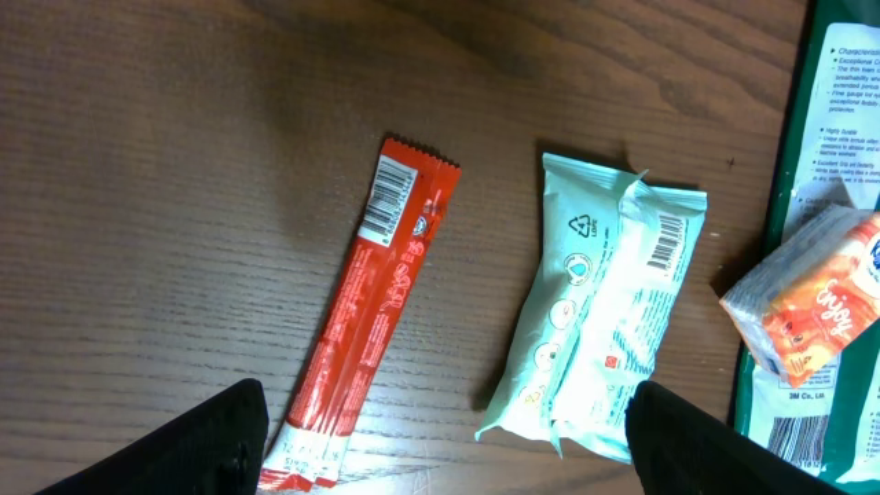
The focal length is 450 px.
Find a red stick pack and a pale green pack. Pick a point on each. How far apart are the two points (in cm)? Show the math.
Red stick pack: pixel (417, 179), depth ~ 17.8 cm
Pale green pack: pixel (622, 226), depth ~ 18.1 cm
Difference in the image plane ~ 8.5 cm
Depth difference = 18.1 - 17.8 = 0.3 cm
Straight-line distance = sqrt(difference in the image plane**2 + depth difference**2) = sqrt(8.5**2 + 0.3**2) = 8.5 cm
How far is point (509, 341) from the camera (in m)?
0.21
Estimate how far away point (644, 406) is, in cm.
8.9
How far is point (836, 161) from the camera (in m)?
0.21
